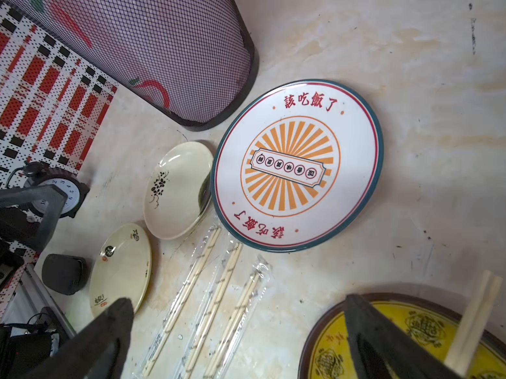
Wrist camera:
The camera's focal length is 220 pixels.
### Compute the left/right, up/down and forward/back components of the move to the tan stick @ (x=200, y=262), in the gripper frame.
50 millimeters to the left, 125 millimeters down, 161 millimeters forward

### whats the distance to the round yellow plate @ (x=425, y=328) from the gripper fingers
163 millimeters

